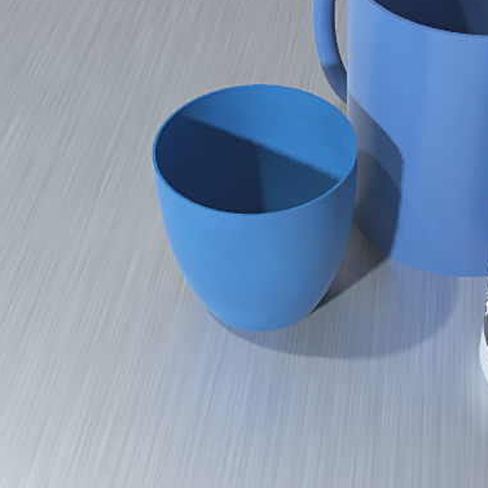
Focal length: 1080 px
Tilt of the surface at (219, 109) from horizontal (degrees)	89°
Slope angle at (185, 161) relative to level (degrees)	87°
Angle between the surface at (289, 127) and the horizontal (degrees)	88°
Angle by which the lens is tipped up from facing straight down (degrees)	45°
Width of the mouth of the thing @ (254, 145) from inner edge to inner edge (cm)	7.3 cm
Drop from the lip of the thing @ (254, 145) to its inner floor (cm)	6.7 cm
